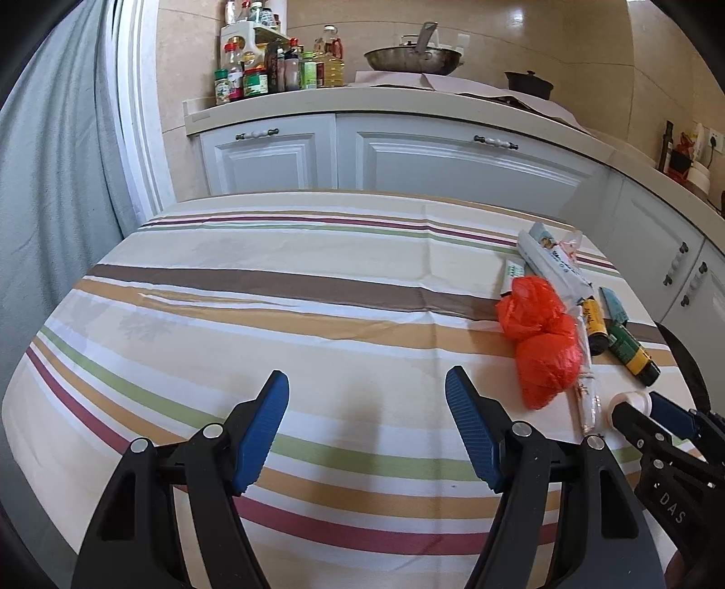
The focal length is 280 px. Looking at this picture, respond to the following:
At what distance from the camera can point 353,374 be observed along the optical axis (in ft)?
0.548

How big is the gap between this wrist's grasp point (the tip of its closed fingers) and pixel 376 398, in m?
0.031

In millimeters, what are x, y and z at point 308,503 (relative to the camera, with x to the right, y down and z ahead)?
(-28, 96, 107)

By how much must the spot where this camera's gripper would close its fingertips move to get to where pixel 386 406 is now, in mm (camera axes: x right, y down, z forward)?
(12, 23, 20)

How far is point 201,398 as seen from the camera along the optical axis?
145 millimetres

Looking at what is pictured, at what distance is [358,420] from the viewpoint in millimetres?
143

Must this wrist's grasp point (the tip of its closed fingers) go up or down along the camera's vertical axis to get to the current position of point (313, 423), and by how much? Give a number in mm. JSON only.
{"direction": "down", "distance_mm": 31}

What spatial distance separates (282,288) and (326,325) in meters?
0.059

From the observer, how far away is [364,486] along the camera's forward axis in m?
0.115

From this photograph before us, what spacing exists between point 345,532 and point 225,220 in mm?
381

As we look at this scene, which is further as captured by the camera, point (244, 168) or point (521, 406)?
point (244, 168)

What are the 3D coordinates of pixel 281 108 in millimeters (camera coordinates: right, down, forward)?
(-206, -470, 524)

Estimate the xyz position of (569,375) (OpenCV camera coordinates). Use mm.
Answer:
(114, 40, 122)

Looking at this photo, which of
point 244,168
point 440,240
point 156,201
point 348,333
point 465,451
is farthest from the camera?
point 244,168

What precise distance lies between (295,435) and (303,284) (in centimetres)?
13.2

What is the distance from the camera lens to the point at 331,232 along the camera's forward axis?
11.93 inches

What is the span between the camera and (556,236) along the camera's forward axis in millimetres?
332

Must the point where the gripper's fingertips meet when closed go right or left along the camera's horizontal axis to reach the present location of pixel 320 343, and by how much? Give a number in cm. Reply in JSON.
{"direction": "left", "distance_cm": 3.1}

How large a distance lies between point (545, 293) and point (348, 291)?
6.00 inches

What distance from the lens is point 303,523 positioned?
0.323 ft

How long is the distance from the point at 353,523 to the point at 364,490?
18 mm

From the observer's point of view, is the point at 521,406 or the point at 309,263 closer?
the point at 521,406

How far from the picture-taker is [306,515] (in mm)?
102

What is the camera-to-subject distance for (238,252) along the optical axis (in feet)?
0.897

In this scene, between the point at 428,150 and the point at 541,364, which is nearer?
the point at 541,364

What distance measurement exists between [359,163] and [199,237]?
47.0cm

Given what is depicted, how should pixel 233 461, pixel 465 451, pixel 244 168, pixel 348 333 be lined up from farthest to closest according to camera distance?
pixel 244 168 → pixel 348 333 → pixel 465 451 → pixel 233 461
